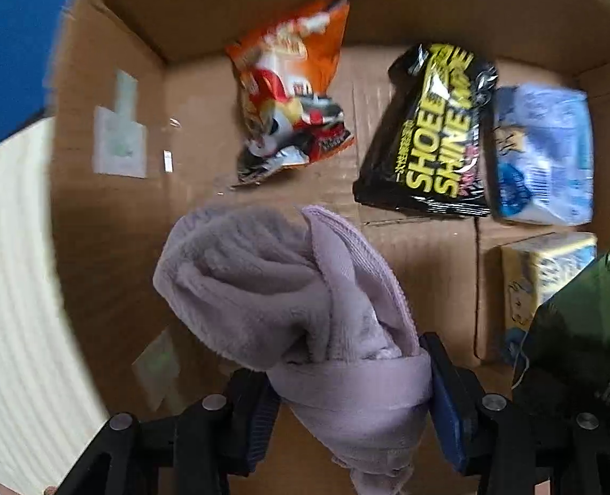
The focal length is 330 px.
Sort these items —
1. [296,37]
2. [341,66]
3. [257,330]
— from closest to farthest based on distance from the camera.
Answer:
1. [257,330]
2. [296,37]
3. [341,66]

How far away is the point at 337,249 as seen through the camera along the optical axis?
0.082 metres

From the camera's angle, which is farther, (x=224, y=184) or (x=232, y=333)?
(x=224, y=184)

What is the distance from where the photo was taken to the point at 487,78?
175 millimetres

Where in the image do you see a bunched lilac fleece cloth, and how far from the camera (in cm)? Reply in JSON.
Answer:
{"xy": [290, 300], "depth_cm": 7.6}

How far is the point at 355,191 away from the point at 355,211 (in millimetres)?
12

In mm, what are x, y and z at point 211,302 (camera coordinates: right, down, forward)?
(-23, 13, 76)

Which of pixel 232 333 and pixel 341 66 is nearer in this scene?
pixel 232 333

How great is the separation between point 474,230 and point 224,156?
0.172 metres

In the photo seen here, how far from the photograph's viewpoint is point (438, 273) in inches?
8.10

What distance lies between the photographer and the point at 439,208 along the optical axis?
0.622 feet

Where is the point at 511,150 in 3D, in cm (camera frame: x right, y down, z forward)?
(13.3, -6.5, 17.7)

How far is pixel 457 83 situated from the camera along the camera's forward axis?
0.173m

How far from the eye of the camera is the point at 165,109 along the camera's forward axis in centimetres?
18.4

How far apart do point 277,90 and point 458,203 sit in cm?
12.7

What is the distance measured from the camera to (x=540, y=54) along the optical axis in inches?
6.79

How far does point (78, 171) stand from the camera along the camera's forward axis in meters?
0.108

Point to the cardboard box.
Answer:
(100, 188)
